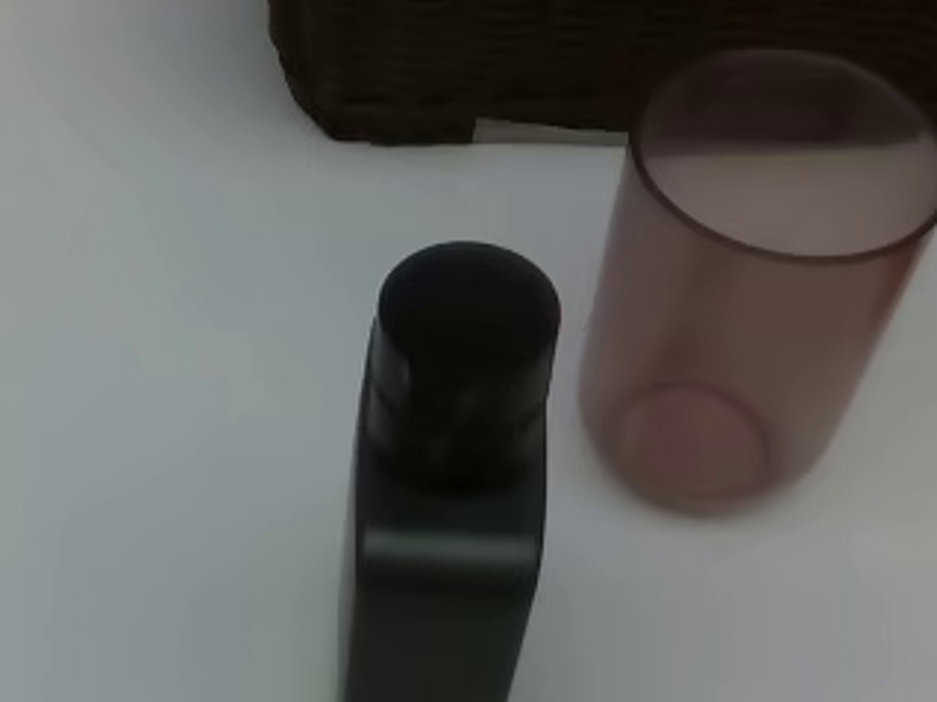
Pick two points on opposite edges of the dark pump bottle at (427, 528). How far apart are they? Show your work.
Real span ≈ 3.4 cm
Edge pixels: (352, 523), (542, 537)
Span in the image = sqrt((542 - 352)^2 + (537 - 523)^2) = 191 px
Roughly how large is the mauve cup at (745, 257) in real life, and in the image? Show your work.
Real span ≈ 10.6 cm
Edge pixels: (632, 484), (843, 62)
Span in the image = sqrt((843 - 632)^2 + (484 - 62)^2) = 472 px
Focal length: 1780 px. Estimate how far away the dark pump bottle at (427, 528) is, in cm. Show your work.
Distance from the camera = focal length * real span / span in the image = 1780 * 3.4 / 191 = 31.7 cm
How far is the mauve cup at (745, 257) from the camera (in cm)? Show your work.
Distance from the camera = focal length * real span / span in the image = 1780 * 10.6 / 472 = 40.0 cm
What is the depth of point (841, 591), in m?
0.421
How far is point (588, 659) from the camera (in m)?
0.410
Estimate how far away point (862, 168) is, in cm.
38.7
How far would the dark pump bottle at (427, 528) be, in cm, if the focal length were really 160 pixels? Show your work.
Distance from the camera = focal length * real span / span in the image = 160 * 3.4 / 191 = 2.8 cm
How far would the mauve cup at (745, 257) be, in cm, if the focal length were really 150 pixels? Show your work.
Distance from the camera = focal length * real span / span in the image = 150 * 10.6 / 472 = 3.4 cm
